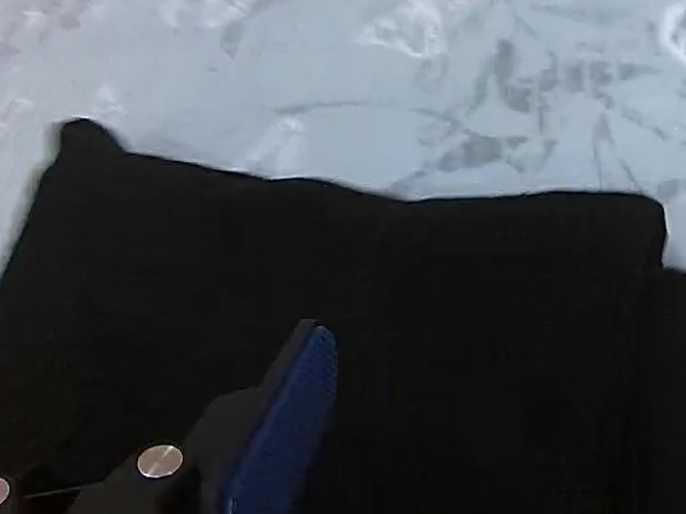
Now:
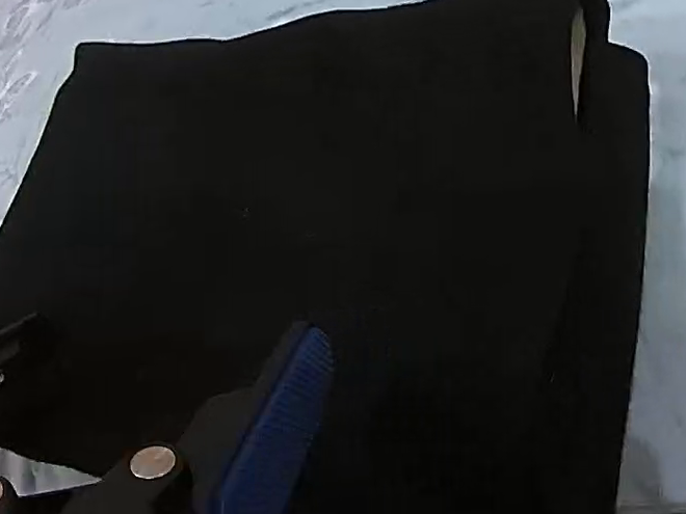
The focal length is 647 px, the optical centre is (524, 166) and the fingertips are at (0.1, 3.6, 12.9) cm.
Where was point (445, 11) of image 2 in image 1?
[482, 213]
